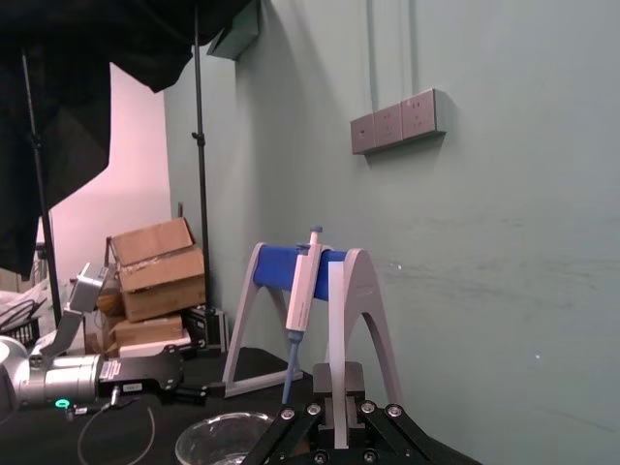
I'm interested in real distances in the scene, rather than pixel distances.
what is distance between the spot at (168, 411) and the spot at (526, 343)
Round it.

25 inches

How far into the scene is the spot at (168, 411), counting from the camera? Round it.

25 inches

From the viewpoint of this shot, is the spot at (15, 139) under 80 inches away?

yes

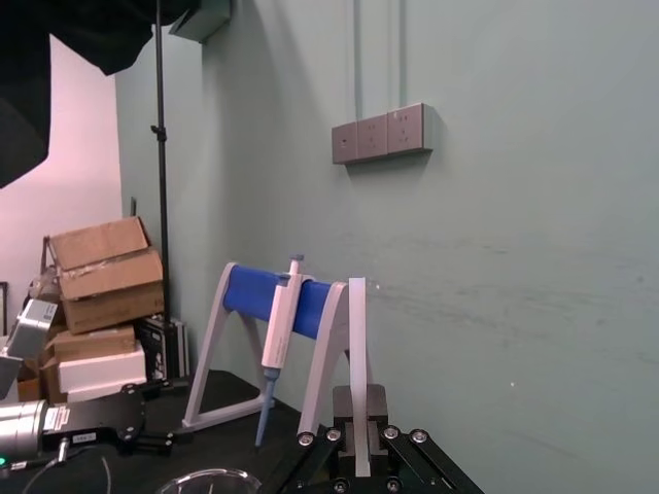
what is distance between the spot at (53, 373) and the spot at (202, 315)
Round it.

26 inches

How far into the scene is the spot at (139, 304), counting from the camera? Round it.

70 inches

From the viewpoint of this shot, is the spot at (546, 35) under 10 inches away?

no

